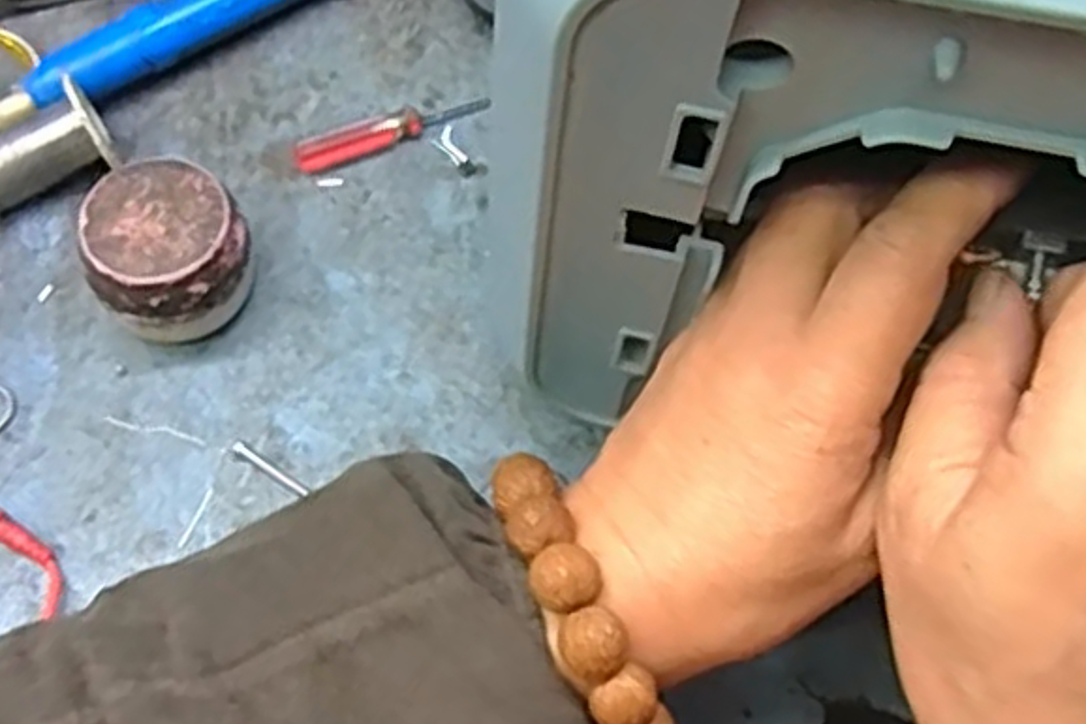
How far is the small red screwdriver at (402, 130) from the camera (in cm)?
50.1
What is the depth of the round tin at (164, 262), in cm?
44.9
